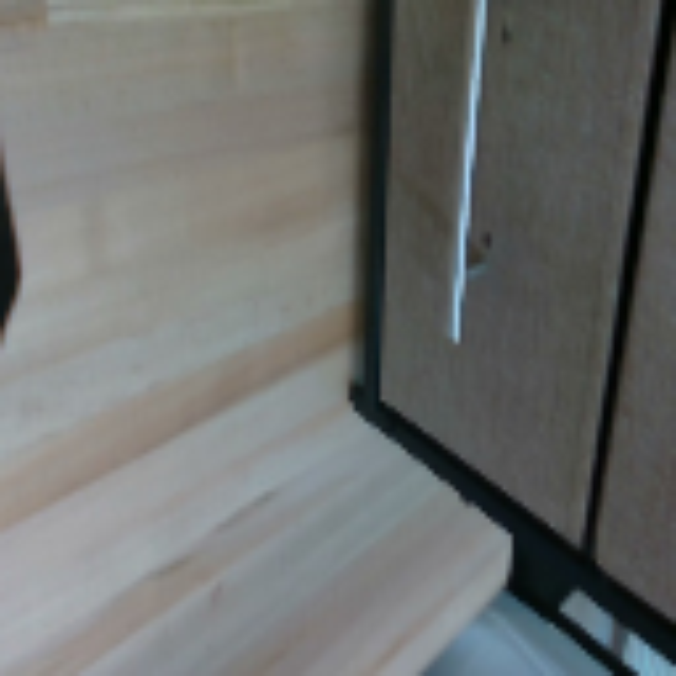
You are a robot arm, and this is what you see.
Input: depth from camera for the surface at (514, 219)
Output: 0.445 meters
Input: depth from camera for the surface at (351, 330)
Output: 0.591 meters
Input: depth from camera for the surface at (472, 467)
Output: 0.511 meters
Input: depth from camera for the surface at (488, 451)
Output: 0.496 meters
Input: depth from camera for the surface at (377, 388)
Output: 0.582 meters
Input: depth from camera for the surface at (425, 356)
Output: 0.532 meters
